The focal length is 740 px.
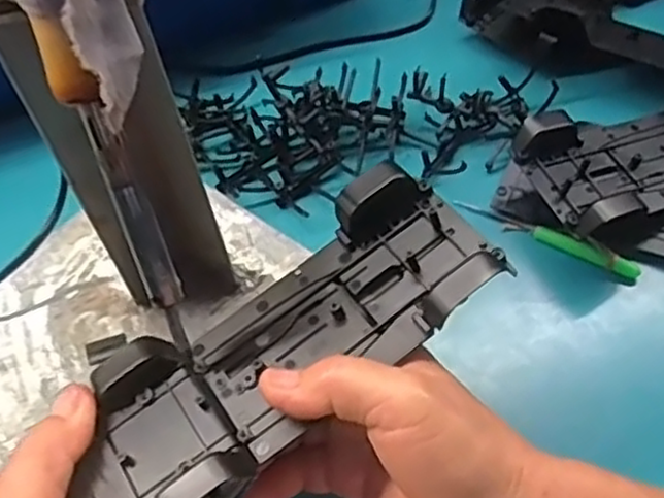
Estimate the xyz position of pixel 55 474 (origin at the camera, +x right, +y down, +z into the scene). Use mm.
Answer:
(-101, 83, 284)

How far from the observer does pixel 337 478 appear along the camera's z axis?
328 millimetres

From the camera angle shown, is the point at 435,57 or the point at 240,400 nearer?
the point at 240,400

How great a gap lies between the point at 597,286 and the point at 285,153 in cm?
20.9

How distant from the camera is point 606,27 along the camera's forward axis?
19.55 inches

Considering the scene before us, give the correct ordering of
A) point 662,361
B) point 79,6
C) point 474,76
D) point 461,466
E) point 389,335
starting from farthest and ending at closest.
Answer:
point 474,76, point 662,361, point 389,335, point 461,466, point 79,6

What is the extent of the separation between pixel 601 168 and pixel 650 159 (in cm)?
3.3

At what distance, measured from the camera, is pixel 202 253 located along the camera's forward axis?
0.404 metres

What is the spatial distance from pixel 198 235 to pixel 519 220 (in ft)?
0.599

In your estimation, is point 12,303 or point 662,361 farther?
point 12,303

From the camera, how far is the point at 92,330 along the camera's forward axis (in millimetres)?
416

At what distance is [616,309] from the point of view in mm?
400

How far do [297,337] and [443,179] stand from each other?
0.598 feet

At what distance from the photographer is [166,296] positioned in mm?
294

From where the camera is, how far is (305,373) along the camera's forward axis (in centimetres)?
28.4

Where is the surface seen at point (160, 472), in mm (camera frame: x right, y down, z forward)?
(-65, 86, 291)

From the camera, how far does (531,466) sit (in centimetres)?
27.6

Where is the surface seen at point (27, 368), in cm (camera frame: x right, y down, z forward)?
(-15.8, 6.3, 40.7)

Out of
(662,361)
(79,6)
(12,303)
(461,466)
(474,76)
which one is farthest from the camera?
(474,76)

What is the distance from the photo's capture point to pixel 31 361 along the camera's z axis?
0.409 m

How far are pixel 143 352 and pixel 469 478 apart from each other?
5.64 inches

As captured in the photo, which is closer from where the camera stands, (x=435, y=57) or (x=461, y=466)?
(x=461, y=466)

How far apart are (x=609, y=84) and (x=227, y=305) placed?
11.16 inches
